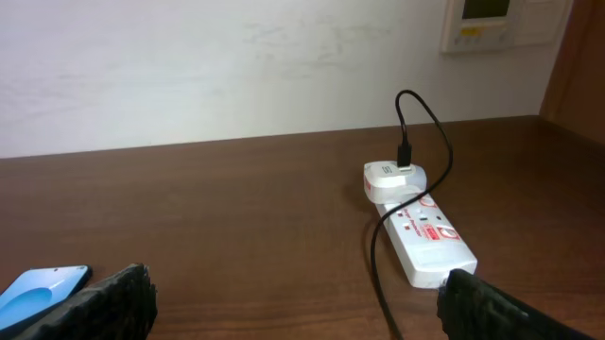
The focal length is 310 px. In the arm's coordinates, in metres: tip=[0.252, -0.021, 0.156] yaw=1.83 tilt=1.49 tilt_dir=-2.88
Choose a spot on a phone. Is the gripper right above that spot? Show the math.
Phone: at (44, 286)
Going straight down, the gripper lands: below the image
Error right in the image ≈ -0.267 m
Error up in the image ≈ 0.140 m
Image right, in the arm's axes = (cos(yaw), sin(yaw)) = (cos(1.83), sin(1.83)) = (-0.256, 0.967)
Image up, in the arm's axes = (-sin(yaw), cos(yaw)) = (-0.967, -0.256)
Move = error right × image right + error up × image up = -0.267 × (-0.256, 0.967) + 0.140 × (-0.967, -0.256) = (-0.067, -0.294) m
New position = tip + move = (0.252, -0.021) + (-0.067, -0.294) = (0.185, -0.315) m
Length of the move = √((-0.067)² + (-0.294)²) = 0.302 m
Lined up (within 0.02 m)? 0.302 ≥ 0.02, so no
